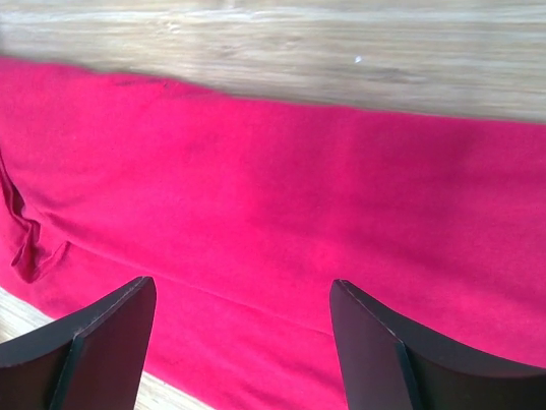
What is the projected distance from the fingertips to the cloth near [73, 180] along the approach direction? I'd say 11.6 centimetres.
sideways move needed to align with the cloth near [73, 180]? 11.3 centimetres to the left, approximately.
